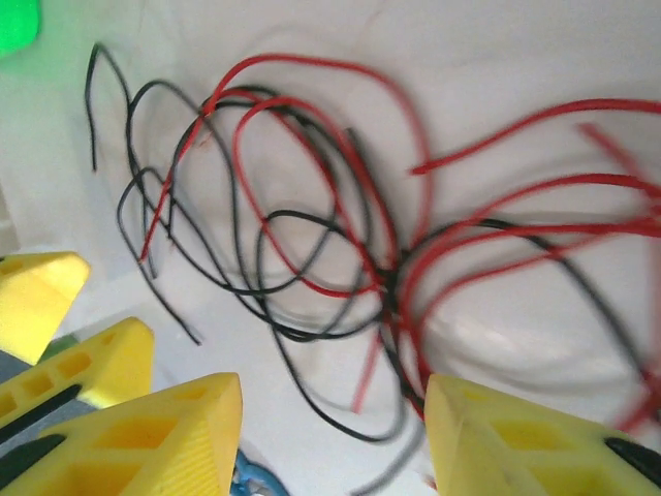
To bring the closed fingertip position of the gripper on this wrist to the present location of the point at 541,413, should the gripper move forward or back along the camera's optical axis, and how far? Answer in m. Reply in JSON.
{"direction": "back", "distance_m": 0.022}

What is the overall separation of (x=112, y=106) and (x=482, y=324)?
0.961 ft

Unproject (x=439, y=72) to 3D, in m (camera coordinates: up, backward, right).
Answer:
(0.065, -0.151, 0.041)

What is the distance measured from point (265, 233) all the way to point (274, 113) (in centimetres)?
6.7

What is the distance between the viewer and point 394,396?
0.691 ft

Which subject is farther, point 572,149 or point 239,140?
point 239,140

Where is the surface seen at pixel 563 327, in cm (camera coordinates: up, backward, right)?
(-2.9, -15.0, 8.7)

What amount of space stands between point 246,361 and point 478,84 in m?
0.23

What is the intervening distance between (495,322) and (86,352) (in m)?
0.16

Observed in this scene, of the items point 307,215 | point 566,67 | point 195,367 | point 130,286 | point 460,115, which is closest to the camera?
point 566,67

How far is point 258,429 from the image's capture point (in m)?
0.30

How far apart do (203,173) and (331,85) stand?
0.11 metres

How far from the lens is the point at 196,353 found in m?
0.33

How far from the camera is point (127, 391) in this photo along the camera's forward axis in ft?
0.49

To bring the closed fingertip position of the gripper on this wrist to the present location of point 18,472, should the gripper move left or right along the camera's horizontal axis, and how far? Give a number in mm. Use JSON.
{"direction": "left", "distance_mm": 44}

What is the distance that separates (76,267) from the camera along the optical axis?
0.21 meters

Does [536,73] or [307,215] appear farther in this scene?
[307,215]

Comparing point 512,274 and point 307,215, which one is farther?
point 307,215

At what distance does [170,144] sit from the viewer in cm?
26.6

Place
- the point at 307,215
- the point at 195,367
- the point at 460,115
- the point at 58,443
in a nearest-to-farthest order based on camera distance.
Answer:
the point at 58,443, the point at 460,115, the point at 307,215, the point at 195,367

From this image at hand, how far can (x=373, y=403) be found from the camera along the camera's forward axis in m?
0.22

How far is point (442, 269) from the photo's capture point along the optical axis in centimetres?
17.3

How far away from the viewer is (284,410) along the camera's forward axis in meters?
0.27

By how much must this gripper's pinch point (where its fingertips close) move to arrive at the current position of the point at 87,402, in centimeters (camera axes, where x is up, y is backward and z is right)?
(-1.8, -4.1, -8.3)

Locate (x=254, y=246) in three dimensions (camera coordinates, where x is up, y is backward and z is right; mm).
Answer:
(1, -244, -44)

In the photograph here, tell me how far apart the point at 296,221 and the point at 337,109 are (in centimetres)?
6.3

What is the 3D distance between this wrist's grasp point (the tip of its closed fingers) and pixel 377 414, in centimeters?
14.2
